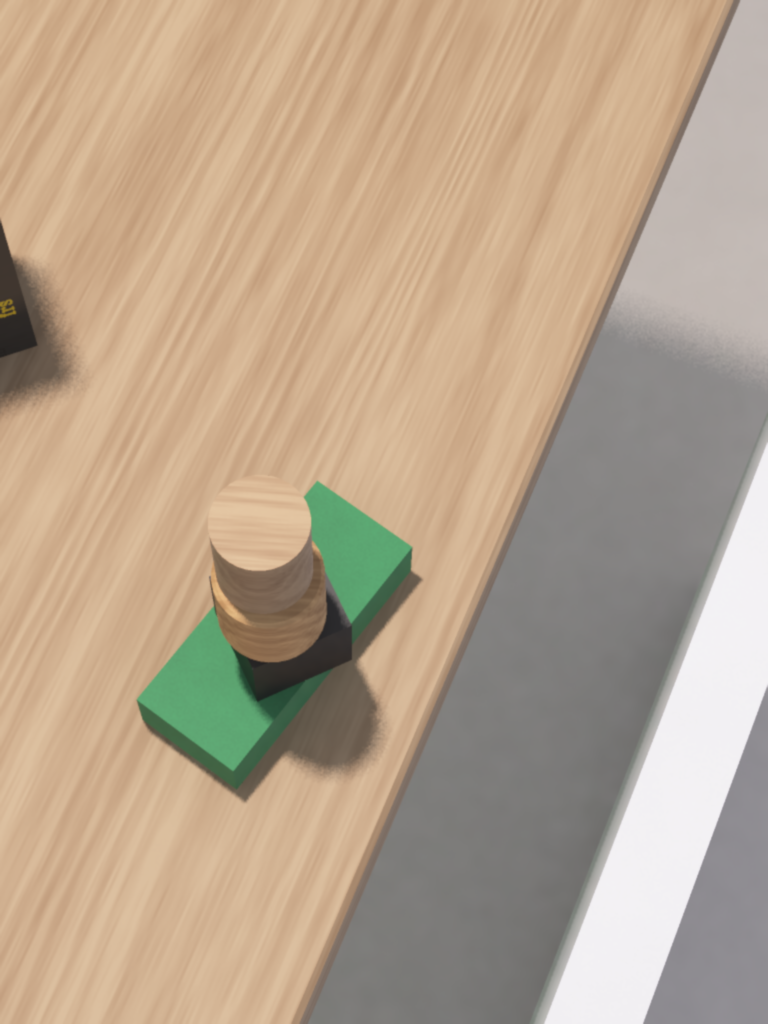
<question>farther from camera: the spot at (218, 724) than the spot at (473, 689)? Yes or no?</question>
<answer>no</answer>
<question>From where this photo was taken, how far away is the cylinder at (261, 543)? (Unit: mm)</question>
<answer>582mm</answer>
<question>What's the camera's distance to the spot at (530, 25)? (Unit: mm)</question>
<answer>777mm</answer>
